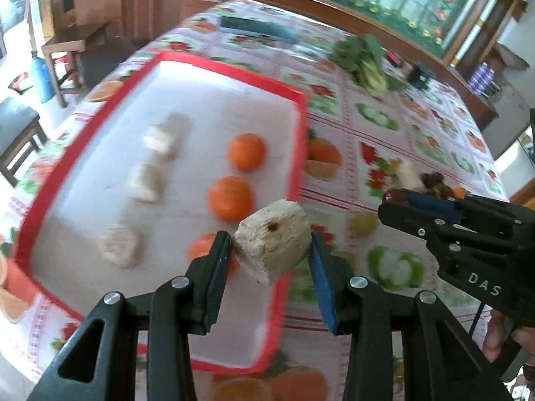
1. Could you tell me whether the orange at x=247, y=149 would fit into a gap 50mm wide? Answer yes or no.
Yes.
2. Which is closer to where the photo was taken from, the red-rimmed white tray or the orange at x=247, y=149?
The orange.
